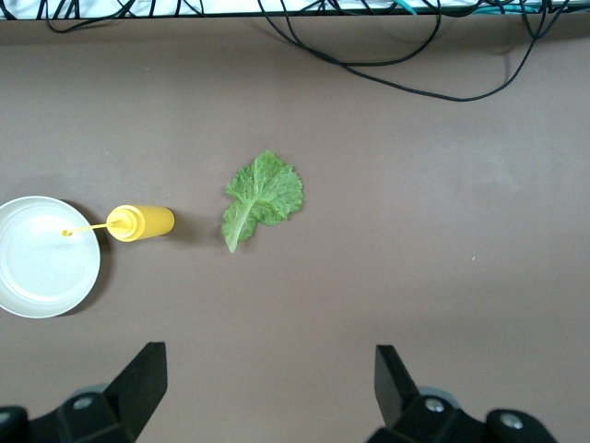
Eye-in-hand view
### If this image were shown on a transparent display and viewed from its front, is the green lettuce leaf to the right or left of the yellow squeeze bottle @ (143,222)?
right

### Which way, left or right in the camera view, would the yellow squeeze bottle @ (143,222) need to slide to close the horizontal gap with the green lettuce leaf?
right

